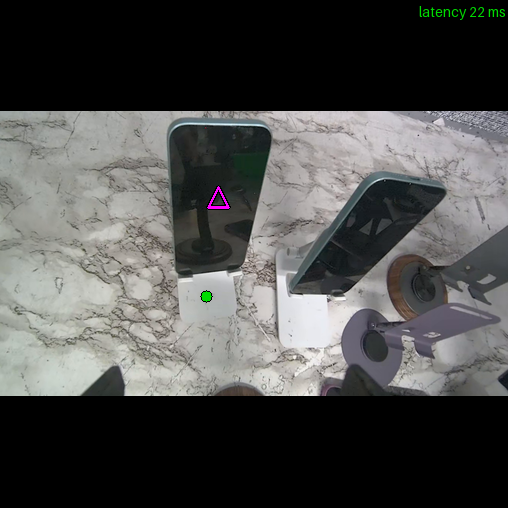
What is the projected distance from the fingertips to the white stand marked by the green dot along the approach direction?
17 cm
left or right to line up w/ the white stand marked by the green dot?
Left
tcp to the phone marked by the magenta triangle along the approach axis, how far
13 cm
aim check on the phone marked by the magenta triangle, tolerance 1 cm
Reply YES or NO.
NO
